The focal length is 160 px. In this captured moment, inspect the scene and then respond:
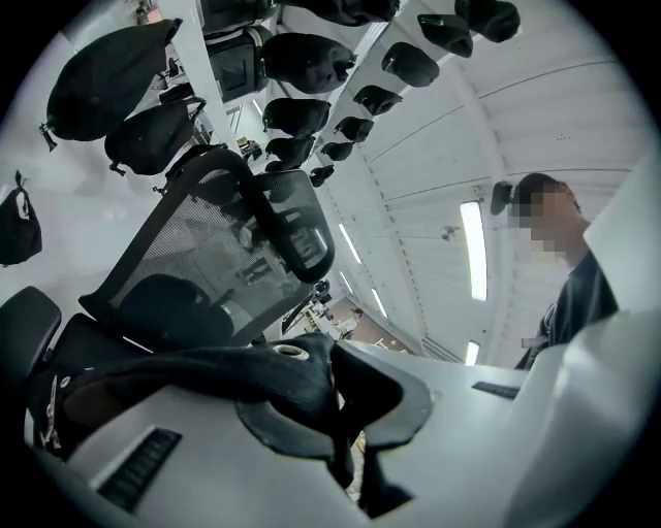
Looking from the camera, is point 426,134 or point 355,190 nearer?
point 426,134

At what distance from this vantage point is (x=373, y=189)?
8.563 feet

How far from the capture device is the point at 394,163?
6.577 feet

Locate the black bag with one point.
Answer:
(239, 370)

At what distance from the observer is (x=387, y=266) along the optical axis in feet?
12.757

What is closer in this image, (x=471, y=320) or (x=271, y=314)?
(x=271, y=314)

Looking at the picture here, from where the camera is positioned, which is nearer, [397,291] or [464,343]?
[464,343]

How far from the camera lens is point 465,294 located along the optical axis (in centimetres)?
207.8

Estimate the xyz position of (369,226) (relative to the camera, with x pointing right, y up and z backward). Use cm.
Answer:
(93.9, 89.3, -360.3)

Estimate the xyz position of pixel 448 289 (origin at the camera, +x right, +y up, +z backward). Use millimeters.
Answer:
(2142, -464, -2396)

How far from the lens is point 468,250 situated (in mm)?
1356

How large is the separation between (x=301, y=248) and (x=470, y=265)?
193.0 cm

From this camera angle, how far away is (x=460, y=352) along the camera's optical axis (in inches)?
108.80

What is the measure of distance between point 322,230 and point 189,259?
0.371 metres

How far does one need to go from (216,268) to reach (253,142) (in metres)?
1.605

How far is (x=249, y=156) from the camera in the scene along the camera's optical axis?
49.51 inches

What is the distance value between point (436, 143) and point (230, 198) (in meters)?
2.118

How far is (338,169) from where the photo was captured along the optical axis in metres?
3.283
